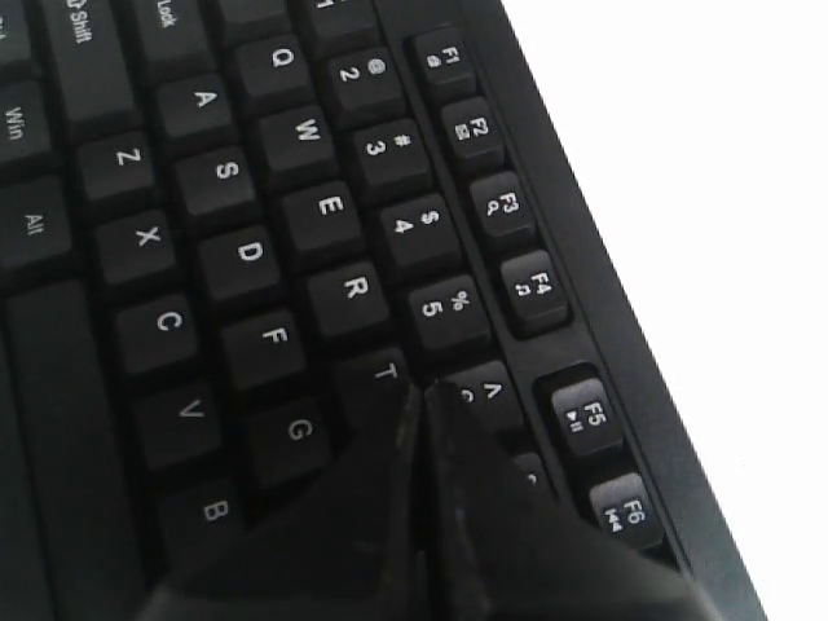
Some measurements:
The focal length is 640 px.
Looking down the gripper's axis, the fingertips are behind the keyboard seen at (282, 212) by 3cm.
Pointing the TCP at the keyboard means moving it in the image up.
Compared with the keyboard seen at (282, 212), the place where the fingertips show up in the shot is lower.
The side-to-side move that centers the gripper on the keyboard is 3cm left.
